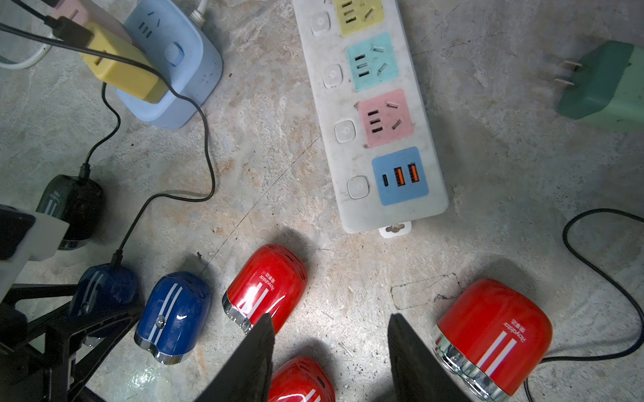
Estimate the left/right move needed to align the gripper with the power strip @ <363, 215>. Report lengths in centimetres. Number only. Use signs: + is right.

2.6

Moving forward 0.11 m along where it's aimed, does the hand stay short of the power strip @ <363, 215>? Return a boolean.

false

